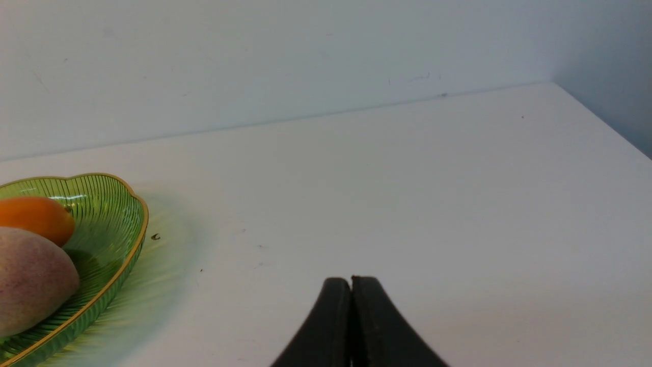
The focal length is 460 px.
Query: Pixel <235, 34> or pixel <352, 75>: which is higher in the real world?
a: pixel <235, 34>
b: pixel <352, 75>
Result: a
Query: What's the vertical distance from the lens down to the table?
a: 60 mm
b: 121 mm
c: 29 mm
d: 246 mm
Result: d
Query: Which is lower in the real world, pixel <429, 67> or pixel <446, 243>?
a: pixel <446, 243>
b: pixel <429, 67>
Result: a
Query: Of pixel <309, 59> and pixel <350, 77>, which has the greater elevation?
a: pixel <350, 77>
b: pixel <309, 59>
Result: b
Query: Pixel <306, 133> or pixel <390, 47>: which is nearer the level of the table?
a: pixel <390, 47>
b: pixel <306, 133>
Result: b
